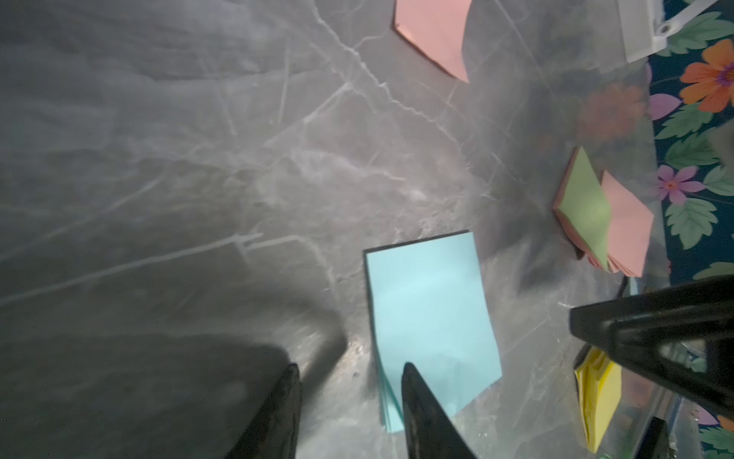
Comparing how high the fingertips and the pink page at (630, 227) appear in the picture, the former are lower.
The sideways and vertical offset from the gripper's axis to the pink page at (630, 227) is 296 millimetres right and 32 millimetres down.
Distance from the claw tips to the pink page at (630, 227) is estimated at 350 millimetres.
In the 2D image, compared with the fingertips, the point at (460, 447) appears lower.
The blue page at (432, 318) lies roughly 55 millimetres from the fingertips.
